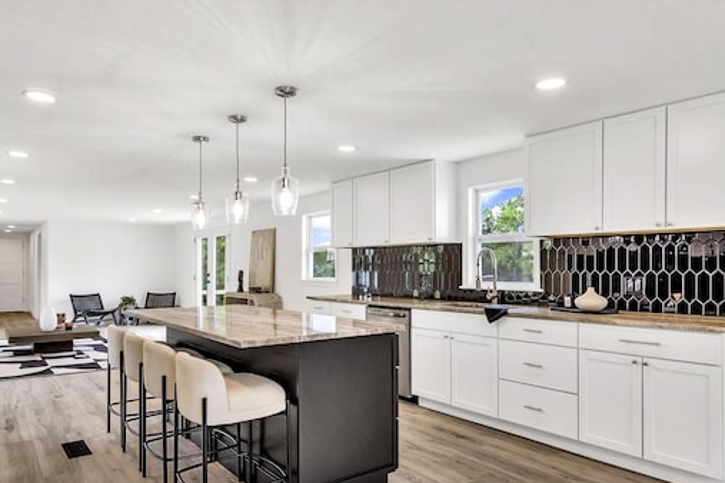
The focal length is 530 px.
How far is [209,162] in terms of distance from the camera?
16.6ft

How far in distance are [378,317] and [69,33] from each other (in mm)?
3397

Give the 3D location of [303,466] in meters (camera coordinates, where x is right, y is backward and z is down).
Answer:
(-0.29, -2.59, 1.12)

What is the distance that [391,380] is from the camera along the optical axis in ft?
9.72

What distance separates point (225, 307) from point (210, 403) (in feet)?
6.90

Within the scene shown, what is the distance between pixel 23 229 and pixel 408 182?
38.1 ft

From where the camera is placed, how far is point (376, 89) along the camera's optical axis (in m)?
3.07

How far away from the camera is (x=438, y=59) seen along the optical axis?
266 cm

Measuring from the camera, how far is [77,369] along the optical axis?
242 inches

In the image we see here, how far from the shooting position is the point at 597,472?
3.25 metres

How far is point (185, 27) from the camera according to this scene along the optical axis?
2260mm

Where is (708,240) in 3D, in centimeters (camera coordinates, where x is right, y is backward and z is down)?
(220, -351, 0)

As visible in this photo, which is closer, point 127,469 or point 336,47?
point 336,47

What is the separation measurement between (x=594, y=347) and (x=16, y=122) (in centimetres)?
413

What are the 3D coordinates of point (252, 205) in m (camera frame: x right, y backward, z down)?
(-1.78, -8.56, -0.58)

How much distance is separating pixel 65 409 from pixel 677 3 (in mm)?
5069

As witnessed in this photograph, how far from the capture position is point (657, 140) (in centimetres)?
343

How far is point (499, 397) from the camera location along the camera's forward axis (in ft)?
13.0

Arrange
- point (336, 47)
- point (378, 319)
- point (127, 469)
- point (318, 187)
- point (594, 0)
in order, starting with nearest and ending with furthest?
point (594, 0) < point (336, 47) < point (127, 469) < point (378, 319) < point (318, 187)

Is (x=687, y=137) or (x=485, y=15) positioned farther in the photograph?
(x=687, y=137)

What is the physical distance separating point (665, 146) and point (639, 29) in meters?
1.28

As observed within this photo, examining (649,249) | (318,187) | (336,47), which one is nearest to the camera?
(336,47)

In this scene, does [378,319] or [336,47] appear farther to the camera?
[378,319]
